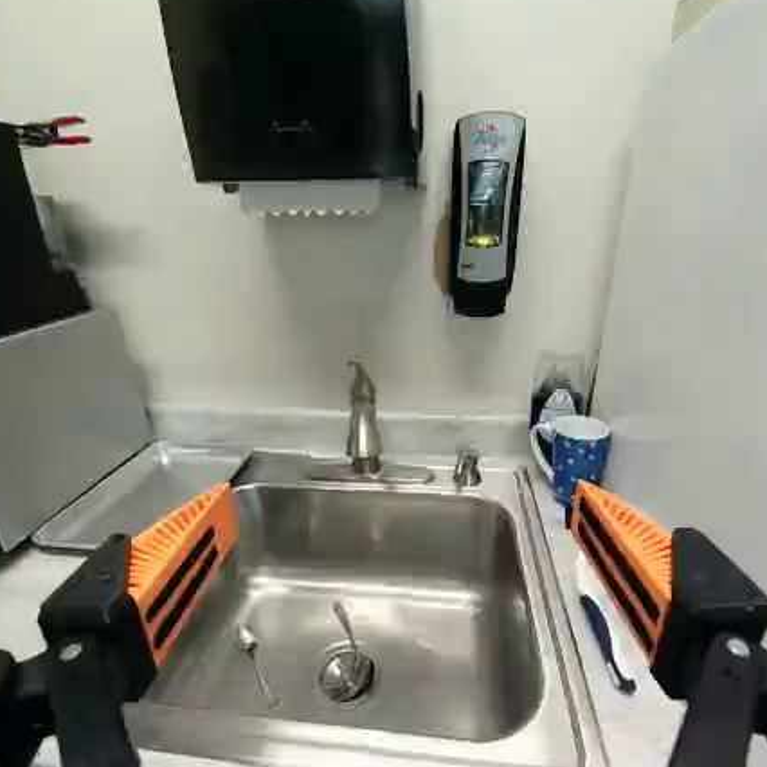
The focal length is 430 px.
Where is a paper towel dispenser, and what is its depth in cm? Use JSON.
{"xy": [285, 35], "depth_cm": 48.6}
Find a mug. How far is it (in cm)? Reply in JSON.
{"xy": [582, 440], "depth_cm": 68.6}
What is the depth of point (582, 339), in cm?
80.8
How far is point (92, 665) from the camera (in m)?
0.101
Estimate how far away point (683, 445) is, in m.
0.474
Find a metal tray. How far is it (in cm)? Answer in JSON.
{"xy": [164, 476], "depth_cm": 86.2}
